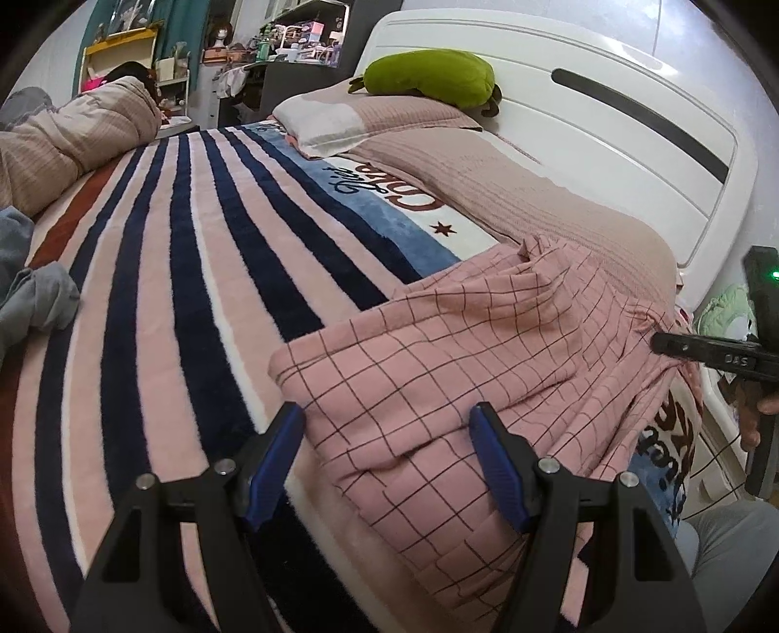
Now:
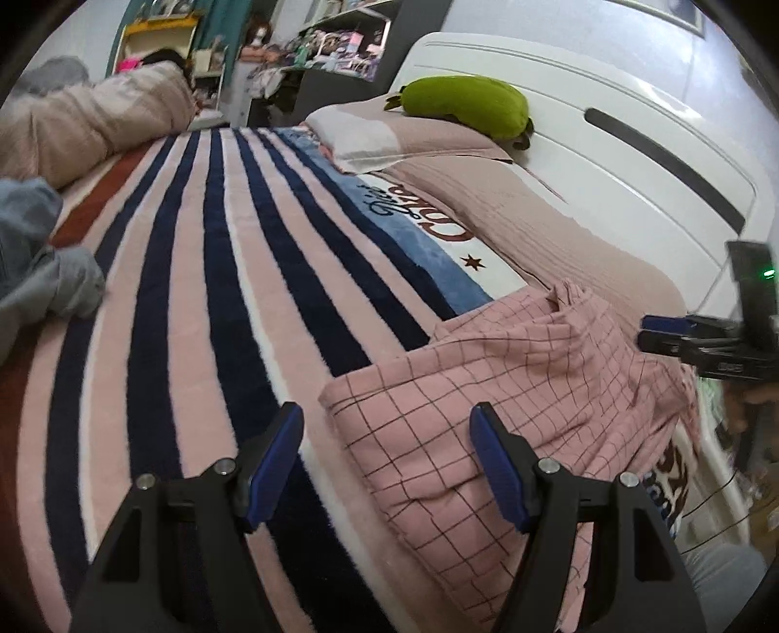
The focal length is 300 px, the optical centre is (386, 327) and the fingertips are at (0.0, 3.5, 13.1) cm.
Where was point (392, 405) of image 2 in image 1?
[335, 371]
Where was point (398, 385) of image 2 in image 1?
[341, 350]
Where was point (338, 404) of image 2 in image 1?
[282, 374]
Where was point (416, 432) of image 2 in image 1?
[359, 397]
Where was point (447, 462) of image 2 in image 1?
[395, 428]
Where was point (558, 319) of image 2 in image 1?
[525, 270]
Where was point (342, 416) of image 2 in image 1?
[286, 386]
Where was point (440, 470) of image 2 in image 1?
[387, 437]
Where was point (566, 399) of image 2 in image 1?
[542, 354]
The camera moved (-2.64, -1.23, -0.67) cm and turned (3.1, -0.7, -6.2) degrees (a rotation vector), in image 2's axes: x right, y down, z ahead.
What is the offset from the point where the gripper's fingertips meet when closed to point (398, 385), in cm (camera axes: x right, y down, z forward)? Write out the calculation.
In image 1: (341, 350)
Lens distortion: small
Without the rotation = (341, 350) rotated by (-3.1, 0.7, 6.2) degrees = (341, 361)
Shift in x = 341 − 398 = -57 px
Pixels from centre = 341 − 386 = -45 px
Depth = (focal length × move right − pixels from centre × move ahead) / shift = (300 × (-2.64) − (-45) × (-0.67)) / (-57) = (-792 − 30.15) / (-57) = -822.15 / (-57) = 14.4 cm
Right of the camera = (x − centre x) × depth / focal length = (398 − 386) × 14.4 / 300 = 0.6 cm
Down from the camera = (y − centre y) × depth / focal length = (385 − 327) × 14.4 / 300 = 2.8 cm
Offset = (right, down, depth) − fingertips = (0.6, 2.8, 14.4) − (0.0, 3.5, 13.1) = (0.6, -0.7, 1.3) cm
Would the fingertips close on that exact spot? maybe
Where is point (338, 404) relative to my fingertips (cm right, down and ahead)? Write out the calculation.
In image 1: (282, 374)
Lens distortion: too large to triangulate
Depth by eye ≈ 13.2 cm
Right of the camera = (x − centre x) × depth / focal length = (338 − 386) × 13.2 / 300 = -2.1 cm
Down from the camera = (y − centre y) × depth / focal length = (404 − 327) × 13.2 / 300 = 3.4 cm
Offset = (right, down, depth) − fingertips = (-2.1, 3.4, 13.2) − (0.0, 3.5, 13.1) = (-2.1, -0.1, 0.1) cm
Would the fingertips close on that exact spot? maybe
